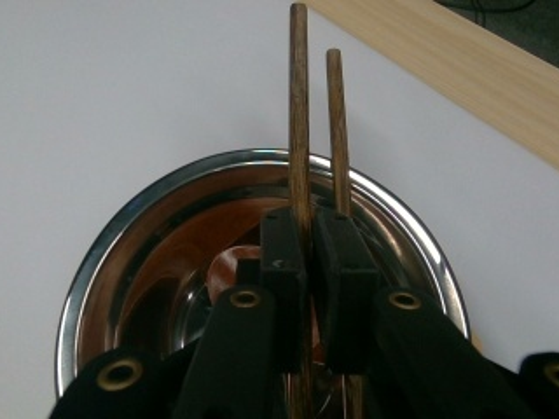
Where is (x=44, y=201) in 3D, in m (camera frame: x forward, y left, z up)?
(0.206, 0.131, 0.004)

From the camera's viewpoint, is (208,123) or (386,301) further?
(208,123)

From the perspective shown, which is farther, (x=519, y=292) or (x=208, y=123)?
(x=208, y=123)

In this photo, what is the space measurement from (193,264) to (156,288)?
20mm

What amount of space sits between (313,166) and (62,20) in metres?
0.247

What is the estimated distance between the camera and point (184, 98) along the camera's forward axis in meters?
0.240

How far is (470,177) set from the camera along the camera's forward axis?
0.699 ft

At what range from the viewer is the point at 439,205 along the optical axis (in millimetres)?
205

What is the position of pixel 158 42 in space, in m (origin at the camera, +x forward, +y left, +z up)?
(0.264, 0.086, 0.118)

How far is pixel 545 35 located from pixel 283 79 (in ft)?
4.747

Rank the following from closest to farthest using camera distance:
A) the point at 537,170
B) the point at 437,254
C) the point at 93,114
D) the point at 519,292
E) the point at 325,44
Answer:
the point at 437,254 → the point at 519,292 → the point at 537,170 → the point at 93,114 → the point at 325,44

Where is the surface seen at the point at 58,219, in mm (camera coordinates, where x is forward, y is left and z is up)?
(201, 120, -5)

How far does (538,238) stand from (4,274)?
0.273 metres

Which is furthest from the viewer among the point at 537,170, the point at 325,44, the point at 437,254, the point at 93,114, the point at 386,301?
the point at 325,44

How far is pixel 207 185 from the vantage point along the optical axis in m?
0.157

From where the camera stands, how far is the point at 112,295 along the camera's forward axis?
14.0 centimetres

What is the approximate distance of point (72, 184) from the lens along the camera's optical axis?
0.694ft

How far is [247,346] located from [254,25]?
26.1 cm

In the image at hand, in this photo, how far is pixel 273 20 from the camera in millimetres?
273

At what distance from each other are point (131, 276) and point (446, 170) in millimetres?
172

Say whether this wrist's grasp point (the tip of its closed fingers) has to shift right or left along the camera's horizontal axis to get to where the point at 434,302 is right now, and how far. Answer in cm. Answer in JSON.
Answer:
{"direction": "right", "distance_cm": 2.4}

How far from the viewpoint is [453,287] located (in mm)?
133

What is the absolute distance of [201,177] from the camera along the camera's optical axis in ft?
0.508

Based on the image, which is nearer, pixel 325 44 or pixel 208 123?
pixel 208 123

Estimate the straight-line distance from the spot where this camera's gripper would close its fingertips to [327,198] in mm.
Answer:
45

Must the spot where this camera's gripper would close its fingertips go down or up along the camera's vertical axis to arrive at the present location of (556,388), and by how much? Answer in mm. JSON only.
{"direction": "down", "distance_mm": 19}

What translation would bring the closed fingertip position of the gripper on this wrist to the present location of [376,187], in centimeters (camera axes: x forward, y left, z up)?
(3.8, -3.3, 1.5)
